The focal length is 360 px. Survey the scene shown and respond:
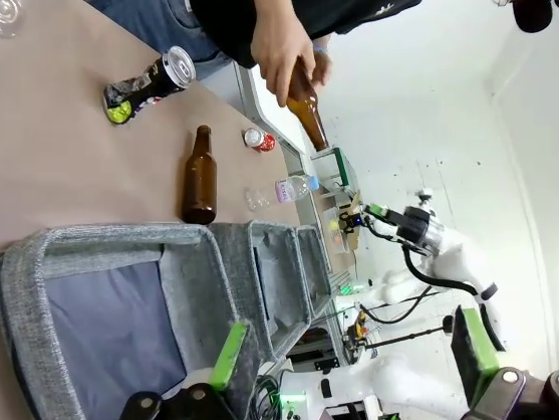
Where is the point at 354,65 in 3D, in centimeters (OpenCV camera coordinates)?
(63.8, -125.0, 292.5)

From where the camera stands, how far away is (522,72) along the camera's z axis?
2.450 metres

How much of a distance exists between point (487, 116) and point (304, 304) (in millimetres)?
3401

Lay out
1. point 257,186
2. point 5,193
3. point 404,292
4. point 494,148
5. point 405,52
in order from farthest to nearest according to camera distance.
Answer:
1. point 494,148
2. point 405,52
3. point 404,292
4. point 257,186
5. point 5,193

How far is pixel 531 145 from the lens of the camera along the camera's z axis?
270.0 cm

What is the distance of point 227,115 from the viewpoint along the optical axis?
2.861ft

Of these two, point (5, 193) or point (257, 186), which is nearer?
point (5, 193)

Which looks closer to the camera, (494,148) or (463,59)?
(463,59)

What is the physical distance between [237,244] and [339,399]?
0.660 m

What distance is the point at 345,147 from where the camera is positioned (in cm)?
366.1

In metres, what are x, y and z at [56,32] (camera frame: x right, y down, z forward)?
(-0.288, -0.230, 0.366)

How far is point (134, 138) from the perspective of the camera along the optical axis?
499mm

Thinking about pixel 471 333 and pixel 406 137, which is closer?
pixel 471 333

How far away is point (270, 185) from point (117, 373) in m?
0.772

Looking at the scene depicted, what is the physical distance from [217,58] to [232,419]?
80.5 cm

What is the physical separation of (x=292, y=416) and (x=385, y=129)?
315.0cm

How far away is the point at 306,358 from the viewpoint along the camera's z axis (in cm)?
243.8

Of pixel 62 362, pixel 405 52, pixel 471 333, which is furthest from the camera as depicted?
pixel 405 52

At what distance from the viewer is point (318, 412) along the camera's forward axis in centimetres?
96.4

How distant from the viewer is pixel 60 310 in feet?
0.964

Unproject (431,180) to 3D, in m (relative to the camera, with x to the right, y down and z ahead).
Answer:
(1.501, -0.305, 3.385)

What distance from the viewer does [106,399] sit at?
1.020 ft

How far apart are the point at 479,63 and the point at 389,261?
2181mm
